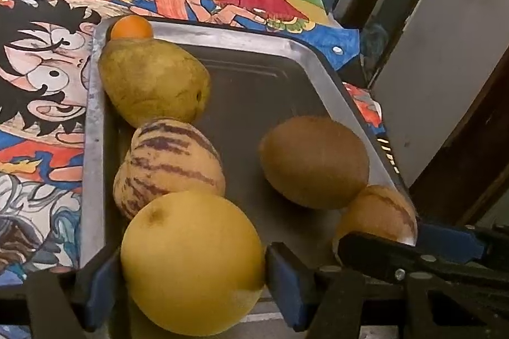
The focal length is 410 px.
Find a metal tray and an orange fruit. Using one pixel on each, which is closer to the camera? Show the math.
Metal tray: pixel (265, 79), depth ≈ 33.1 cm
Orange fruit: pixel (131, 26), depth ≈ 29.8 cm
Comparison: 29.8 < 33.1
Answer: orange fruit
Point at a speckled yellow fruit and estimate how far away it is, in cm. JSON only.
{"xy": [190, 250], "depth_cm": 12.7}
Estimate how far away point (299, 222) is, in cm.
22.9
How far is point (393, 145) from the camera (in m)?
1.384
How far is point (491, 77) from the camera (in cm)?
79.8
